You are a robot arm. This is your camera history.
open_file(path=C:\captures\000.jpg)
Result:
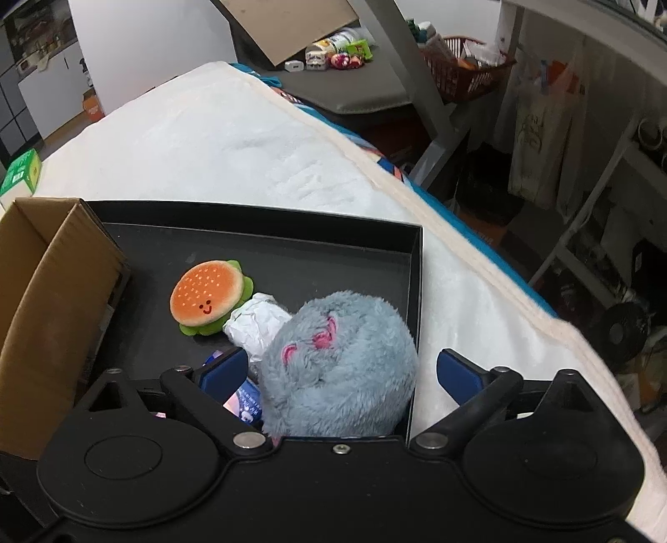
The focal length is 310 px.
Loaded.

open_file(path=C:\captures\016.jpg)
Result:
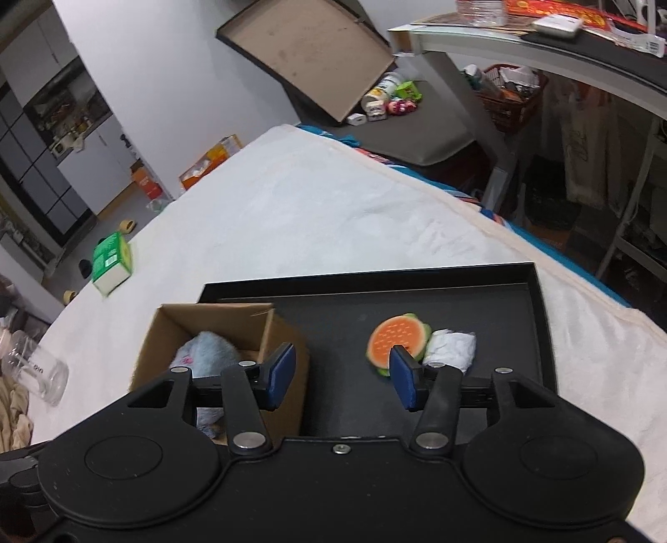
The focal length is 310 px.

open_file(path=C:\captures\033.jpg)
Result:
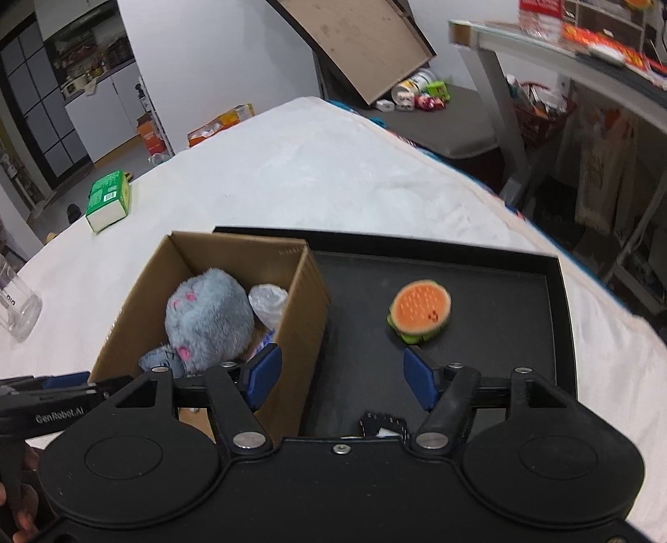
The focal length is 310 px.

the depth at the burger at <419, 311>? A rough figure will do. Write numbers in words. Twenty-seven centimetres
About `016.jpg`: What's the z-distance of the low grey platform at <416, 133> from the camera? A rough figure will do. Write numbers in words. Sixty centimetres
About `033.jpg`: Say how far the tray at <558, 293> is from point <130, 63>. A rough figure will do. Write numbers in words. Two hundred ninety-eight centimetres
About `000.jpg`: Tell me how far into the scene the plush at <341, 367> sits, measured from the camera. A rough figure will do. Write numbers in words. Fourteen centimetres
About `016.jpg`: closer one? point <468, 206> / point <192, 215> Point <468, 206>
